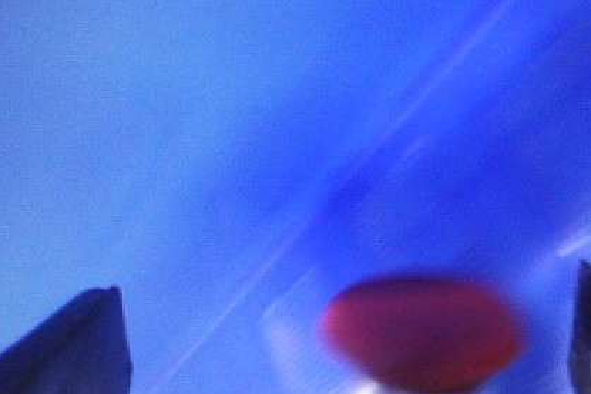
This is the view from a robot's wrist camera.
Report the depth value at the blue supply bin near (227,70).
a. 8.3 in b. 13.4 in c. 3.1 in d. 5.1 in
d.
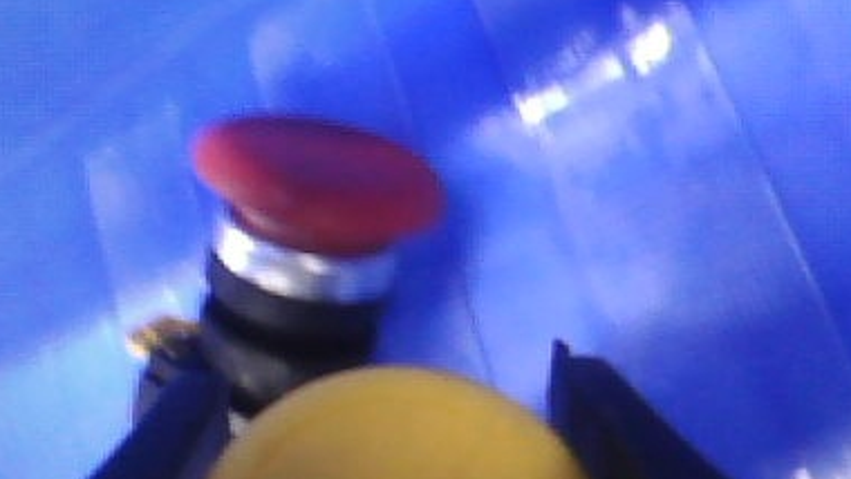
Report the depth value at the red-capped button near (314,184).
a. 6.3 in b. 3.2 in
a.
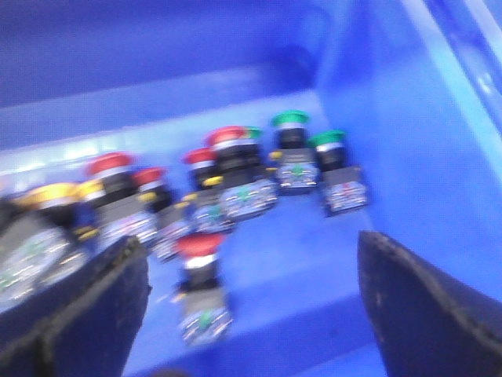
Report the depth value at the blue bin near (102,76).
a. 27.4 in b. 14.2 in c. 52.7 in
b.
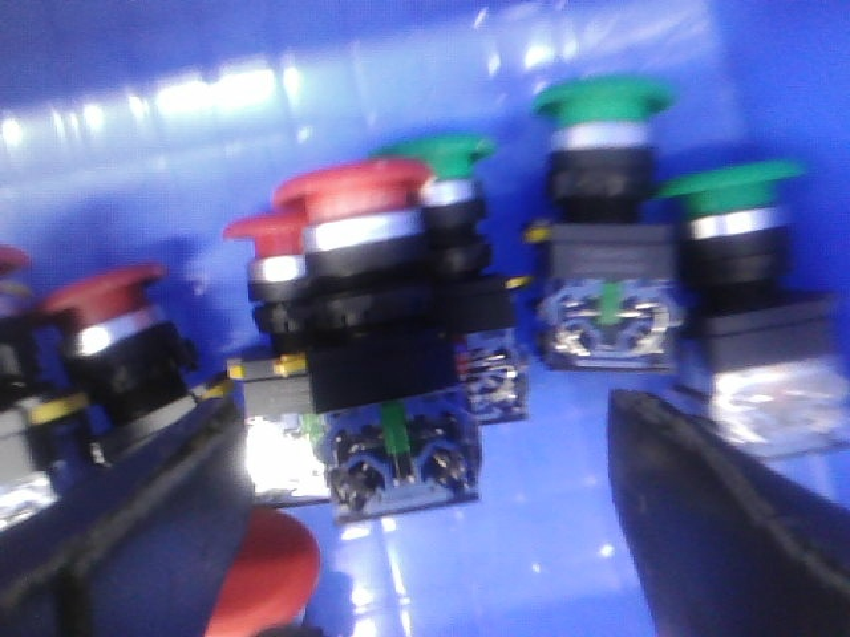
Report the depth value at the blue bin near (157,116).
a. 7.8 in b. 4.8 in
a.
